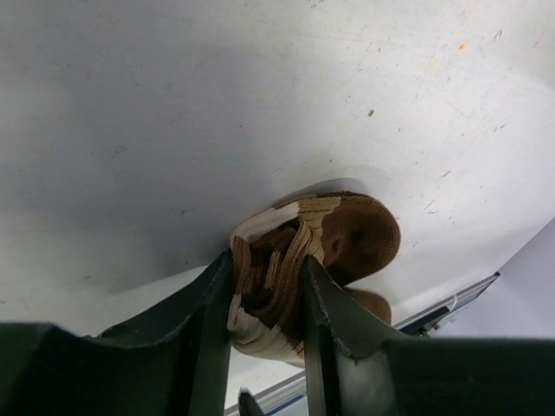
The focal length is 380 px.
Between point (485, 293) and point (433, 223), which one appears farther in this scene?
point (485, 293)

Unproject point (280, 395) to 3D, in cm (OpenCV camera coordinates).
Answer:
(0.3, 19.2, 38.4)

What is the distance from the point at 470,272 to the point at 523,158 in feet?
0.924

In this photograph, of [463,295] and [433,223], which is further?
[463,295]

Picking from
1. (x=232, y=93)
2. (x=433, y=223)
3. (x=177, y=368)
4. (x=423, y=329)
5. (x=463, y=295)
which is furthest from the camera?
(x=463, y=295)

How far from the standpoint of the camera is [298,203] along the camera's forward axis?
0.473 ft

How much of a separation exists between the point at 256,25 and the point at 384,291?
284 millimetres

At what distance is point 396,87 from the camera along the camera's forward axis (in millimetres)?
137

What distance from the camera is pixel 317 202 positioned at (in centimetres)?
14.6

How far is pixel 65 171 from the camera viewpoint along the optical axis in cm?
9.0

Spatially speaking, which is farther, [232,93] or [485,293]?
[485,293]

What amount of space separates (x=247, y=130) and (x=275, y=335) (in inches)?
2.83

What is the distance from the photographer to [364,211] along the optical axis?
0.520 feet

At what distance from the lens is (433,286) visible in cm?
44.2

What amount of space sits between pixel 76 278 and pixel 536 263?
0.750 meters

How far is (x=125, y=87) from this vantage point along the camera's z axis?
0.276ft

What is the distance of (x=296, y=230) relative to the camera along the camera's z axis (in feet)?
0.483

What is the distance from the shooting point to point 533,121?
0.784 feet

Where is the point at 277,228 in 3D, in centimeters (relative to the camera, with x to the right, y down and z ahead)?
(0.0, 0.8, 14.6)

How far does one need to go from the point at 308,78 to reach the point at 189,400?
0.289ft

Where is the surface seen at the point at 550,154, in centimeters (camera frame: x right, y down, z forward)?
(23.3, -4.6, 31.7)

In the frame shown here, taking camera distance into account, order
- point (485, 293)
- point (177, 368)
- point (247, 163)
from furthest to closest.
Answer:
1. point (485, 293)
2. point (247, 163)
3. point (177, 368)

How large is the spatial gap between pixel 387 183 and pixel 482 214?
0.195 m
